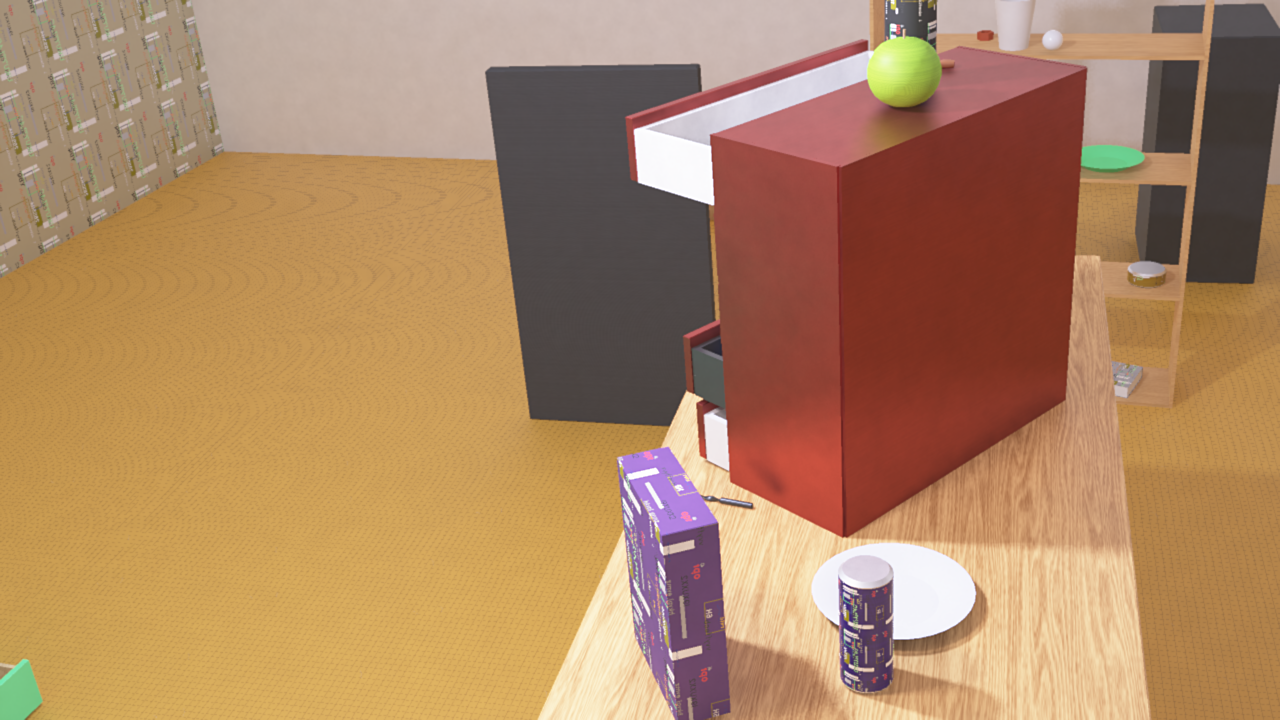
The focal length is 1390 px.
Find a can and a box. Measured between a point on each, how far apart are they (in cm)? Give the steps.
Can: pixel (866, 623), depth ≈ 133.3 cm
Box: pixel (675, 583), depth ≈ 128.2 cm
Gap in the image plane ≈ 19.0 cm
Depth gap = 133.3 - 128.2 = 5.1 cm
Straight-line distance = sqrt(gap in the image plane^2 + depth gap^2) = sqrt(19.0^2 + 5.1^2) = 19.7 cm
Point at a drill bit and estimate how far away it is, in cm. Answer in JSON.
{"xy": [729, 501], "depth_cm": 169.7}
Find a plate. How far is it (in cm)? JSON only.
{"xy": [918, 588], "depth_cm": 151.6}
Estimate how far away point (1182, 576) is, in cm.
270.3
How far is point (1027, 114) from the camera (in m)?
1.612
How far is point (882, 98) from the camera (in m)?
1.567
